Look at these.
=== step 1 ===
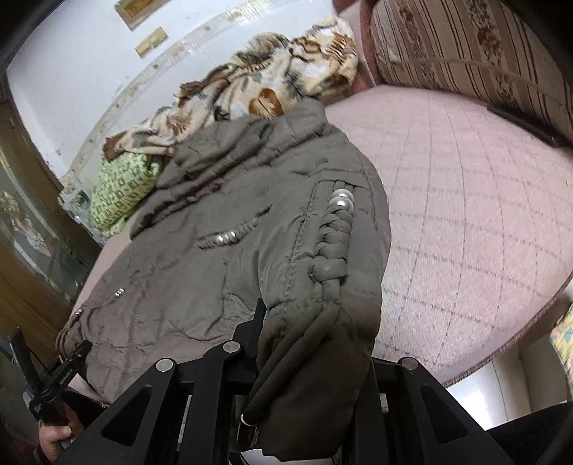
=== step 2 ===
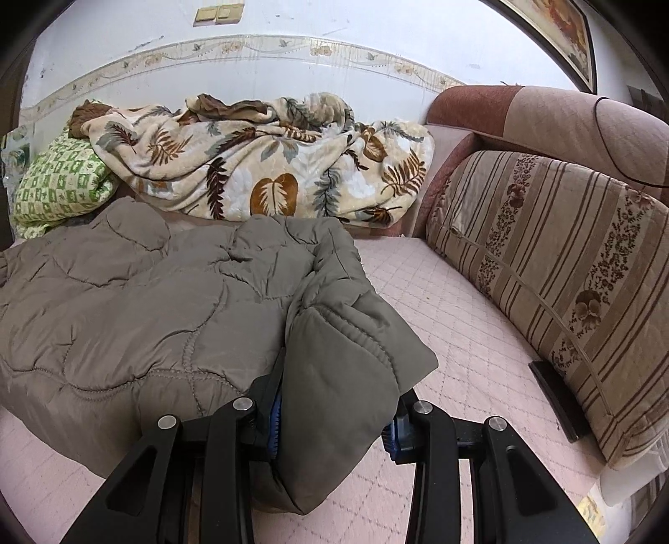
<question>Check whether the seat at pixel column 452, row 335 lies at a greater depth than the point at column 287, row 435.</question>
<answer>Yep.</answer>
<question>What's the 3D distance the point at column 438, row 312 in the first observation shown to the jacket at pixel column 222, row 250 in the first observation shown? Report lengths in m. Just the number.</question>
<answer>0.182</answer>
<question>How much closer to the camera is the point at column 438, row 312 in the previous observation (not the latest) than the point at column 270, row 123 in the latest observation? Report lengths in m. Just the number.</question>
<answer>0.466</answer>
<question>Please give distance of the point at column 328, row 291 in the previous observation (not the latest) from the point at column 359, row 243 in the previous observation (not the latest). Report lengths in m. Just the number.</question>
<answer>0.030</answer>
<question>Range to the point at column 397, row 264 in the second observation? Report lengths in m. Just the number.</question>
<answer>0.528</answer>
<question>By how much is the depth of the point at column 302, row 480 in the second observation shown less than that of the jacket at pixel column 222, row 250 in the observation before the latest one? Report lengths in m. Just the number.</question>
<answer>0.125</answer>
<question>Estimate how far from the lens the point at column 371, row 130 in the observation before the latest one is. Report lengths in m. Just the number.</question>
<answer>0.301</answer>
